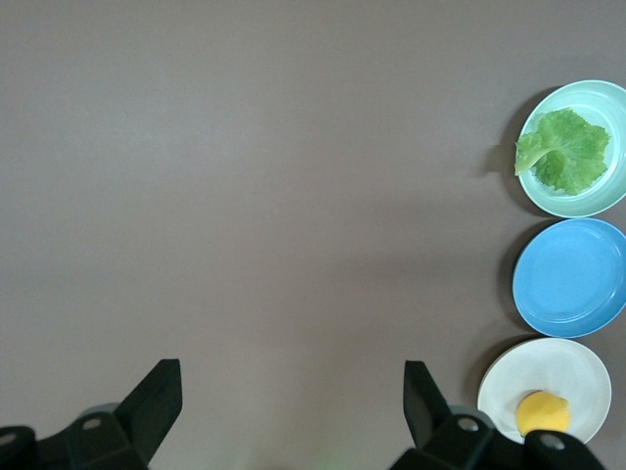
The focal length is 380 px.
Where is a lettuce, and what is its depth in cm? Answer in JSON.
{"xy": [566, 149], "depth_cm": 55.5}
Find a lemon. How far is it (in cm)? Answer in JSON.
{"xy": [543, 412], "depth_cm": 61.6}
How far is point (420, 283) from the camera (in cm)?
61.3
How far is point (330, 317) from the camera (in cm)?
61.9
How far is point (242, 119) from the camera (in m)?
0.556
